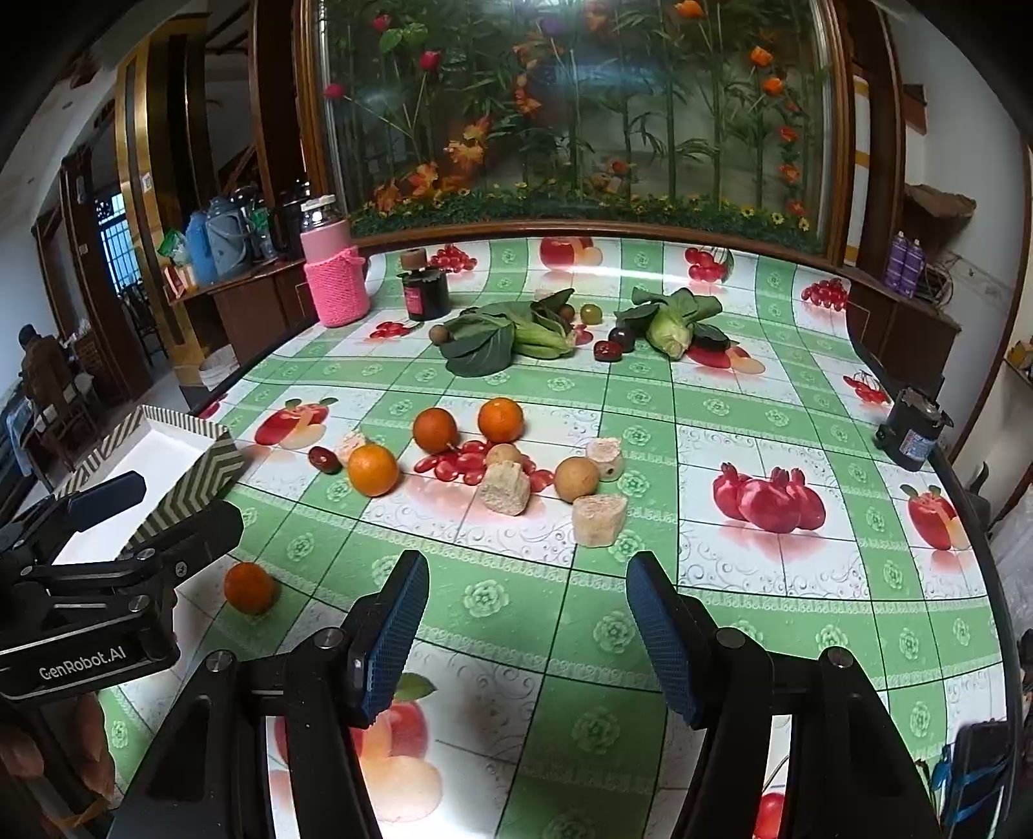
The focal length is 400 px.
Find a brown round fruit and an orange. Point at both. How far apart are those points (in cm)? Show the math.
Brown round fruit: pixel (575, 476), depth ~ 22.6 cm
Orange: pixel (371, 464), depth ~ 23.9 cm
Offset in the image plane ~ 12.5 cm
Depth offset = 23.9 - 22.6 = 1.3 cm
Total distance = sqrt(offset in the image plane**2 + depth offset**2) = sqrt(12.5**2 + 1.3**2) = 12.6 cm
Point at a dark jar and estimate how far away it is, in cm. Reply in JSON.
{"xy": [425, 286], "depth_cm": 44.5}
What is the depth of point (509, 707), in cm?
15.2
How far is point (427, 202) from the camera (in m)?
1.12
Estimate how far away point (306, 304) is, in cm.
130.3
